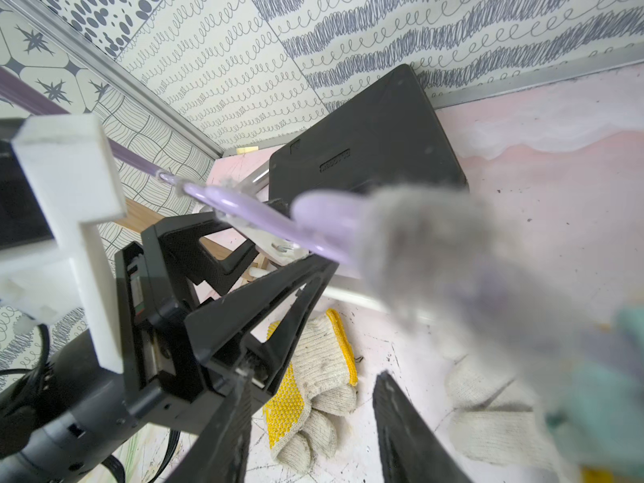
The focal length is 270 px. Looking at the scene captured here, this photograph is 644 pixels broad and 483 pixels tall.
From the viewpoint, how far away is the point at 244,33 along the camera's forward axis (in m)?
0.38

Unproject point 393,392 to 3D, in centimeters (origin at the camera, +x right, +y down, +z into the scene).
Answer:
(2.1, 4.2, 8.4)

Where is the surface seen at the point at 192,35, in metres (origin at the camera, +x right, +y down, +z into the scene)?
(-0.207, -0.305, 0.414)

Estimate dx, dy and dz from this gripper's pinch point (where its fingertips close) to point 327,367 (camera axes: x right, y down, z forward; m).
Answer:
(0.009, 0.074, 0.191)

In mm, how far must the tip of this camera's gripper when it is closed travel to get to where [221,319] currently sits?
47

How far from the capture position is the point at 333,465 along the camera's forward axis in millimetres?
268

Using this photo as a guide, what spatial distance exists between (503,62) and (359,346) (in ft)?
1.14

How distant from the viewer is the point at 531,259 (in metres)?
0.24

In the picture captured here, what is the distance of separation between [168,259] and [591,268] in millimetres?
303

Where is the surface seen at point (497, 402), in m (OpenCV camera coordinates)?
(0.135, 0.116, 0.218)

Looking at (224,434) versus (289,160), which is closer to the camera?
(224,434)

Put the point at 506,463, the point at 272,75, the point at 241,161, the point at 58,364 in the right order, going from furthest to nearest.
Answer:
1. the point at 241,161
2. the point at 272,75
3. the point at 506,463
4. the point at 58,364

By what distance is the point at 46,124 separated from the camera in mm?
75

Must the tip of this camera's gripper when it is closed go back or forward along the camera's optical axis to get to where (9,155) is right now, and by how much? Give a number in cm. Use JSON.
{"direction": "back", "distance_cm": 2.8}

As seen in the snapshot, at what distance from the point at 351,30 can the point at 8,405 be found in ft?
1.39

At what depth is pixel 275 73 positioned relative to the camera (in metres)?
0.43

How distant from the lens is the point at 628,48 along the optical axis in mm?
274

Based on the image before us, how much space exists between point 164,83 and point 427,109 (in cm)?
53.8

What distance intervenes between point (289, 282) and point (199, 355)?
0.05 meters

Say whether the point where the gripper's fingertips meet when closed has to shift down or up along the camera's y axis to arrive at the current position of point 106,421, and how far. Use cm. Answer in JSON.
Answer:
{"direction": "down", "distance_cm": 2.9}

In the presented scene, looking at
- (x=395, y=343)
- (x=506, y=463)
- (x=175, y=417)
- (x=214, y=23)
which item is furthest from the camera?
(x=214, y=23)

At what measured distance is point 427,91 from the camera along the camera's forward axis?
15.05 inches

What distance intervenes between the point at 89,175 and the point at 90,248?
27 millimetres

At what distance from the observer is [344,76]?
400mm

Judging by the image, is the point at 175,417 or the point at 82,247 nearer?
the point at 82,247

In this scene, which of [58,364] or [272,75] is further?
[272,75]

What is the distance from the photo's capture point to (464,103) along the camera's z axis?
340mm
